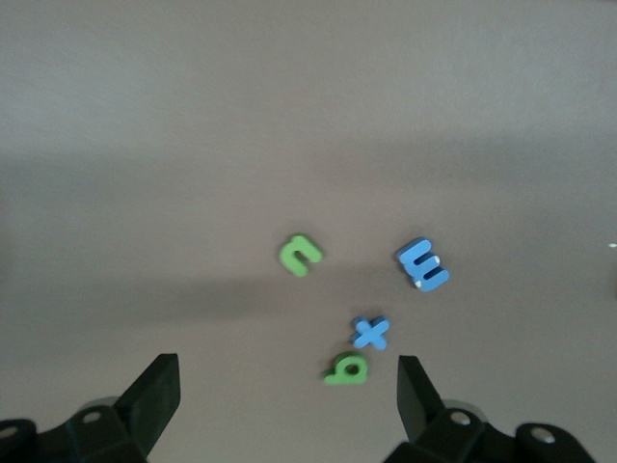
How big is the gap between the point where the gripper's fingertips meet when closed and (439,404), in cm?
7.0

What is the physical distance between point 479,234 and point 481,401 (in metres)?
0.145

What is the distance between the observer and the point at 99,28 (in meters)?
0.220

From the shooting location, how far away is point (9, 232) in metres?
0.249

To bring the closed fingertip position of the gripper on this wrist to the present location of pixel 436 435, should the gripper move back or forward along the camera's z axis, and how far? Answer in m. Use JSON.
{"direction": "back", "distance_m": 0.067}

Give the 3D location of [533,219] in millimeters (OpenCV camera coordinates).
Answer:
(160, -12, 267)

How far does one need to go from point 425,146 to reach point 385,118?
0.033 m

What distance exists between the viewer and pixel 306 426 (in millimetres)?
305

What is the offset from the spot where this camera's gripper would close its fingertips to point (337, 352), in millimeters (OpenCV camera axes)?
(31, 28, 124)

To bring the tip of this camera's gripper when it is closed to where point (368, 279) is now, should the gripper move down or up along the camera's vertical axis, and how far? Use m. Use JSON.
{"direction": "up", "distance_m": 0.030}

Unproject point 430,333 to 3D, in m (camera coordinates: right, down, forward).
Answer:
(0.092, 0.075, 0.288)

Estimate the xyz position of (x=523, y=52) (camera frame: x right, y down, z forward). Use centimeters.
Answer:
(13.4, -11.6, 23.5)

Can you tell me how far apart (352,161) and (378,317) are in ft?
0.386

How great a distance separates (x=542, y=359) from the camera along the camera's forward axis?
30.0 centimetres

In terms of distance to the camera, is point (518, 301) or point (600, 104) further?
point (518, 301)

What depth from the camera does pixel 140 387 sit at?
12.3cm

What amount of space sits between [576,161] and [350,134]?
160 mm

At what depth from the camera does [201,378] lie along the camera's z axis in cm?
28.8

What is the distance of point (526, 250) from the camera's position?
273 millimetres

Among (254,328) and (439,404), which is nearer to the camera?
(439,404)

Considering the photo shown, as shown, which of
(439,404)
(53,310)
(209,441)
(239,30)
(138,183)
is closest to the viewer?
(439,404)

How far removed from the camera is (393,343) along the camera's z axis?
0.946ft

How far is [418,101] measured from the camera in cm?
24.1

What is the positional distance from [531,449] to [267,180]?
200 millimetres

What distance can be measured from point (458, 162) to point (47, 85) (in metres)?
0.266

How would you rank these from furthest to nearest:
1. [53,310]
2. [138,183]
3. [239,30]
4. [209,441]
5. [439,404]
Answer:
1. [209,441]
2. [53,310]
3. [138,183]
4. [239,30]
5. [439,404]

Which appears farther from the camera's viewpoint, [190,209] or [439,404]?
[190,209]
